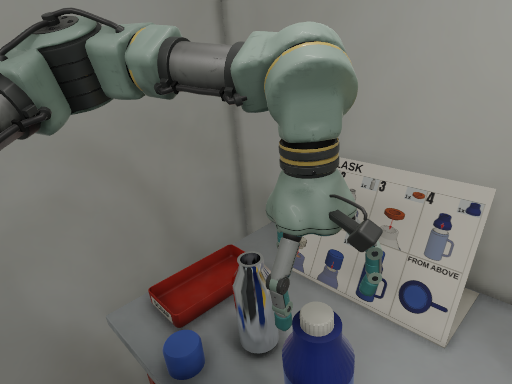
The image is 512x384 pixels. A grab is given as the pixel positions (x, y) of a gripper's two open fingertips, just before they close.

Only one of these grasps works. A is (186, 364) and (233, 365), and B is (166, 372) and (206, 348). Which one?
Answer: B

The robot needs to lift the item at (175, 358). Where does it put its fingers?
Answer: [[160, 365], [208, 347]]

